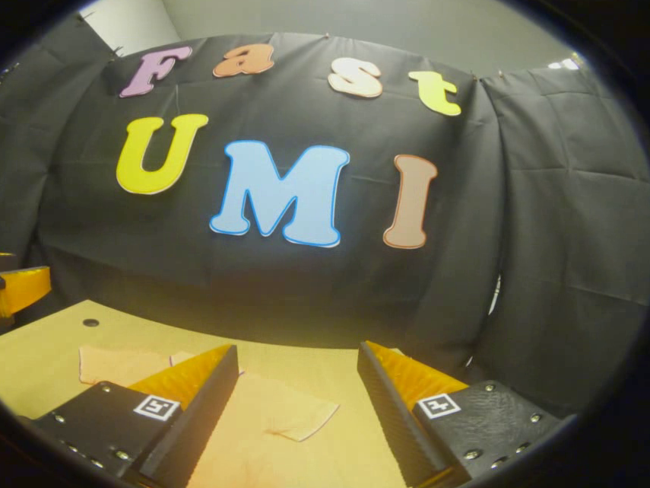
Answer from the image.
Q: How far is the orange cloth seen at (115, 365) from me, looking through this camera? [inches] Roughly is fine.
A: 13
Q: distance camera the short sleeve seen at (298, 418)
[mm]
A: 364
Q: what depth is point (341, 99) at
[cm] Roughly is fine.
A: 66
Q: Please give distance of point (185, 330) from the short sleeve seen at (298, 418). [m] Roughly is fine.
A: 0.46
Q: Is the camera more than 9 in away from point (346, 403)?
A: yes
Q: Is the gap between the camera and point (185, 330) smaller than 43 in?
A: yes
